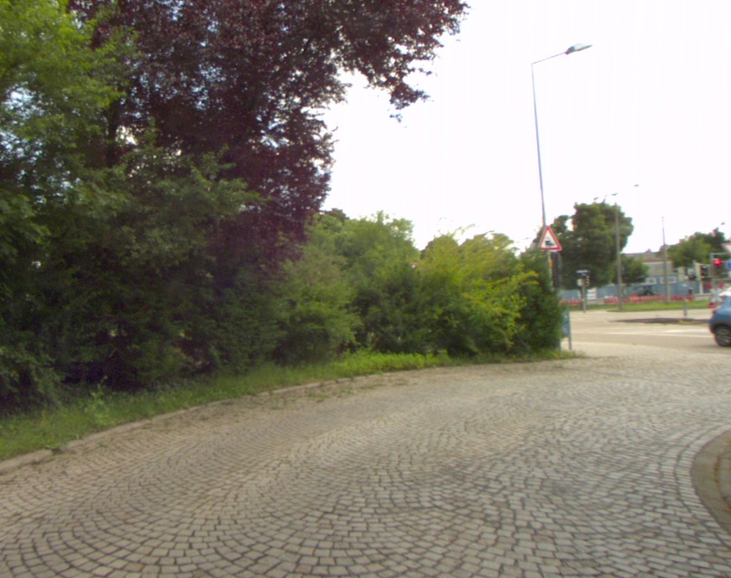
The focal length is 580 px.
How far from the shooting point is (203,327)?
11.0 metres

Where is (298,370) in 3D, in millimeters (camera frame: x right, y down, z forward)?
(-1742, 1959, 13956)

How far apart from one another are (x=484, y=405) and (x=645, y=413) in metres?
2.35

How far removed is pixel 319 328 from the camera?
13.7 meters

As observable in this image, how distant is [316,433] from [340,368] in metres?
6.25

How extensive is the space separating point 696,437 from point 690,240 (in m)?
72.7

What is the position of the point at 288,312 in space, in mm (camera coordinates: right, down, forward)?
(-1932, 568, 13721)

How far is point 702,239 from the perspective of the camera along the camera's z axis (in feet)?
279

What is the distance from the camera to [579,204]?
234ft

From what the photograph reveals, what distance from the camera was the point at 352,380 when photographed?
13.4 meters

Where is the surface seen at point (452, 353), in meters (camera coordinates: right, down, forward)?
(2.00, 1.75, 16.71)

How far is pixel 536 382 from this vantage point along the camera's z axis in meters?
15.0

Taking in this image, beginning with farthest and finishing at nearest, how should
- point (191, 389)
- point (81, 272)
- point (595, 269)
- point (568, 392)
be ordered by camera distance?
1. point (595, 269)
2. point (568, 392)
3. point (191, 389)
4. point (81, 272)

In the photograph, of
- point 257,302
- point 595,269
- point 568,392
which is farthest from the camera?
point 595,269

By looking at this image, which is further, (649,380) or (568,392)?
(649,380)

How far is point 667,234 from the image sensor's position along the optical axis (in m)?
75.2

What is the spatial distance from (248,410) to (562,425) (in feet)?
16.2

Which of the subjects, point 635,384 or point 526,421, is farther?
point 635,384

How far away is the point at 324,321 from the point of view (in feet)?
42.6

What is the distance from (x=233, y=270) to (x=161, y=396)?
103 inches

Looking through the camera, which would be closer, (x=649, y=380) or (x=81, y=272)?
(x=81, y=272)

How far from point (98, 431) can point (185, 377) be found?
14.8 feet

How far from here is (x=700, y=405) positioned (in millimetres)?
11830
